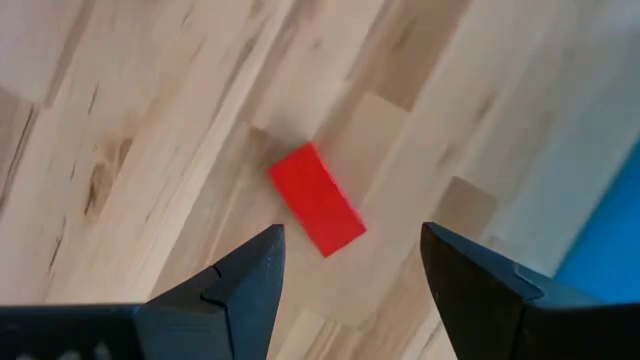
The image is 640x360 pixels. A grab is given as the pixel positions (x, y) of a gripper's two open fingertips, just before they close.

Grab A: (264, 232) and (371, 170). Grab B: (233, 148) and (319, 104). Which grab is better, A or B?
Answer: A

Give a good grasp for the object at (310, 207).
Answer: [[279, 223], [354, 174]]

